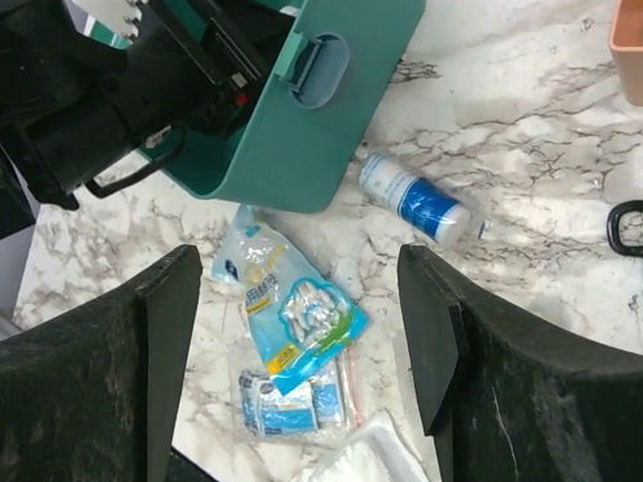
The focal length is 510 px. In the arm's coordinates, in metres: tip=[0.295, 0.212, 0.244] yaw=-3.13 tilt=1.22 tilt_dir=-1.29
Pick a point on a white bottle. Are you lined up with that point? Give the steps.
White bottle: at (442, 216)
Where the gripper would land if lowered vertically: (512, 290)
Error right in the image ≈ -0.031 m
Error up in the image ≈ 0.048 m
Image right, in the arm's axes = (cos(yaw), sin(yaw)) = (cos(-3.13), sin(-3.13)) = (-1.000, -0.012)
Image up, in the arm's axes = (-sin(yaw), cos(yaw)) = (0.012, -1.000)
Move = error right · image right + error up · image up = -0.031 · (-1.000, -0.012) + 0.048 · (0.012, -1.000) = (0.032, -0.048) m
Target = tip + move = (0.295, 0.212) + (0.032, -0.048) = (0.327, 0.164) m
Length of the move = √(0.032² + (-0.048)²) = 0.058 m
Lined up (within 0.02 m)? 0.058 ≥ 0.02, so no
